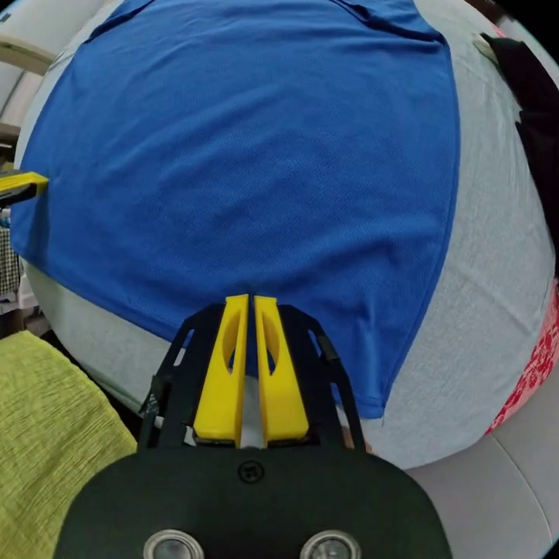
Along the optical axis, the surface at 412,428 is offset behind the surface at 425,181 by 2.8 cm.
The depth of the surface at 113,281 is 18.4 cm.
The depth of the surface at 66,291 is 19.1 cm.
The surface at 193,186 lies at roughly 17.2 cm from the camera.
The camera sees the surface at 226,156 at a depth of 16.8 cm.
The range from the camera to the surface at 321,248 is 17.1 cm.
